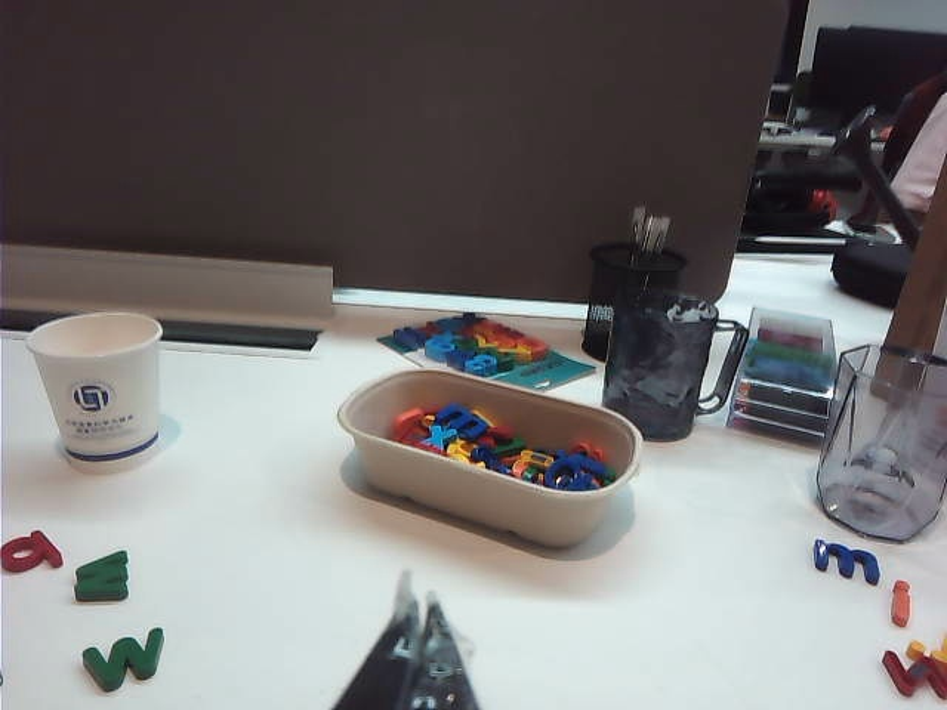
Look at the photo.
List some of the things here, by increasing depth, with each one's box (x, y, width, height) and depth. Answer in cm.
- red plastic letter: [891, 580, 19, 47]; 35.0 cm
- red plastic letter: [0, 531, 64, 41]; 35.7 cm
- beige plastic container: [337, 370, 305, 177]; 36.9 cm
- white paper cup: [27, 312, 136, 158]; 39.5 cm
- clear plastic cup: [817, 345, 130, 196]; 39.9 cm
- dark glass mug: [602, 285, 147, 156]; 47.7 cm
- clear plastic box: [728, 308, 110, 136]; 52.9 cm
- black pen holder: [582, 243, 105, 119]; 61.2 cm
- black computer monitor: [0, 0, 784, 302]; 66.7 cm
- black computer monitor: [808, 27, 139, 100]; 369.7 cm

